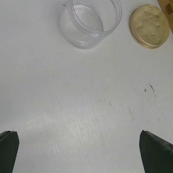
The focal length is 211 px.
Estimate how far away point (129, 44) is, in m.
0.385
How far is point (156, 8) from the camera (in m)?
0.398
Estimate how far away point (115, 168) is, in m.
0.352
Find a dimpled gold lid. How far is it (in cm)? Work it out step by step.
Location: (149, 25)
Endpoints: (134, 11), (165, 42)
Size in the image = √((165 − 134)² + (42 − 11)²) = 44 px
True size ≈ 8.2 cm
Distance from the camera = focal length × true size / size in the image = 211 × 8.2 / 44 = 39.3 cm
